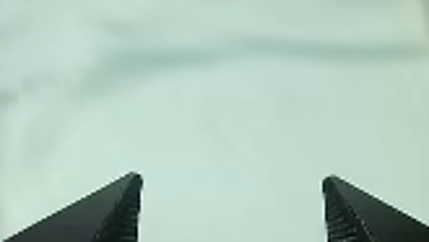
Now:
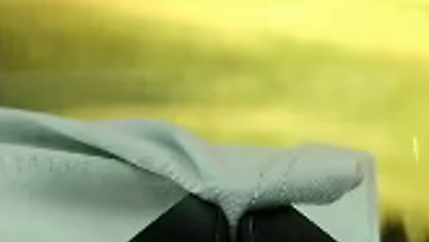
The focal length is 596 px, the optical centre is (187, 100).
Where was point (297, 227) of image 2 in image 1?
on the gripper
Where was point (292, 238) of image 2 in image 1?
on the gripper
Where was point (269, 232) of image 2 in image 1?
on the gripper
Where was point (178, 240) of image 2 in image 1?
on the gripper
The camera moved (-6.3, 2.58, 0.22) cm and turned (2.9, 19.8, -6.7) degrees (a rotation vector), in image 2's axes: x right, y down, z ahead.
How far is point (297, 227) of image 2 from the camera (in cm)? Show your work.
In image 1: it moves with the camera, so can't triangulate
Depth ≈ 12.6 cm
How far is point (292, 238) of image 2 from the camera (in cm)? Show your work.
In image 1: it moves with the camera, so can't triangulate
Depth ≈ 12.0 cm
